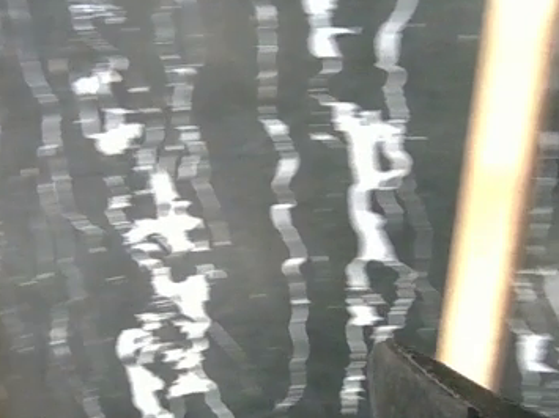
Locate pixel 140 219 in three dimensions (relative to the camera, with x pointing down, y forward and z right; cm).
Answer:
(0.5, 33.1, -6.8)

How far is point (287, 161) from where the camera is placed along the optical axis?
0.286 meters

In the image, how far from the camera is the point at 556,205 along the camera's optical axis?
24.0 centimetres

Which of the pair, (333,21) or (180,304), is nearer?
(333,21)

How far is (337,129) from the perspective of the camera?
27.2 centimetres

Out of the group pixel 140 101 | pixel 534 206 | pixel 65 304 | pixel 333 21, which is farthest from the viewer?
pixel 65 304

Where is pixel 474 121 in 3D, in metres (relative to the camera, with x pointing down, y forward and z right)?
(-0.030, 0.247, 0.067)

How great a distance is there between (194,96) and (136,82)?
0.108 feet

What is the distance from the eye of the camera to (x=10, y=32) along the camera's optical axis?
13.65 inches

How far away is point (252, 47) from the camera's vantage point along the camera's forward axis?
0.282m

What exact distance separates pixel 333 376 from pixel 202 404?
80 mm

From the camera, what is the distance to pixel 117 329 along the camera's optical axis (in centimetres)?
35.7

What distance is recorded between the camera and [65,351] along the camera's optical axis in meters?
0.384

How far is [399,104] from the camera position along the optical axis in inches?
10.18

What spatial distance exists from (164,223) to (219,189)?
0.038 meters

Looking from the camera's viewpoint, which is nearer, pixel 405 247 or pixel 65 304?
pixel 405 247

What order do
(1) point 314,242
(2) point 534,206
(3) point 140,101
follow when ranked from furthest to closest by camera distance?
(3) point 140,101 > (1) point 314,242 > (2) point 534,206

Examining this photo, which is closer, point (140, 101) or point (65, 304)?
point (140, 101)

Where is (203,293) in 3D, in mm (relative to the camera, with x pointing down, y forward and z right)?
(40, 323, -36)

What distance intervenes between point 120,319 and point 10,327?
3.81 inches

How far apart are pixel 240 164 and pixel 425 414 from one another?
196 mm

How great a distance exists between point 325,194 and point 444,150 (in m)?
0.051

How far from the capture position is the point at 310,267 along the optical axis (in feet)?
0.956
